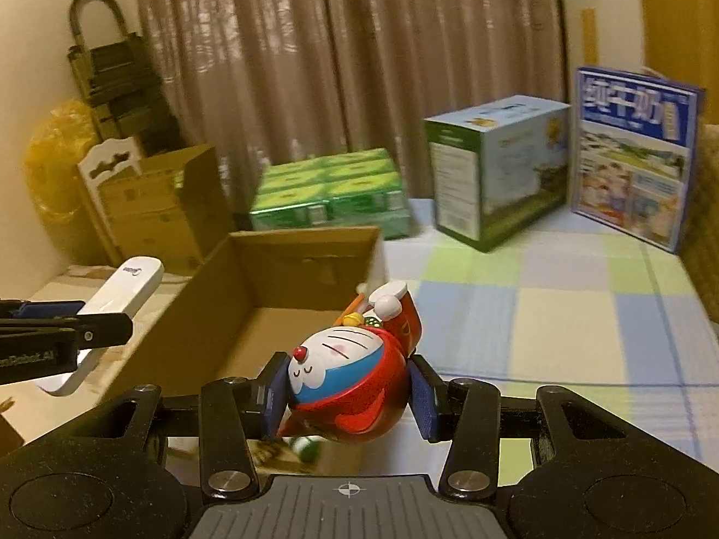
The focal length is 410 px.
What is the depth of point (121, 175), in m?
1.341
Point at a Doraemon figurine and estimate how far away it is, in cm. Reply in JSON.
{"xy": [348, 374], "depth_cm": 11.6}
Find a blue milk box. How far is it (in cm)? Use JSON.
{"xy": [499, 157], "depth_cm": 57.1}
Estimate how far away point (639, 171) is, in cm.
53.9
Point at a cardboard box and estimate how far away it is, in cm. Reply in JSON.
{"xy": [172, 214], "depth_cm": 123.8}
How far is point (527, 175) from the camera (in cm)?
62.8
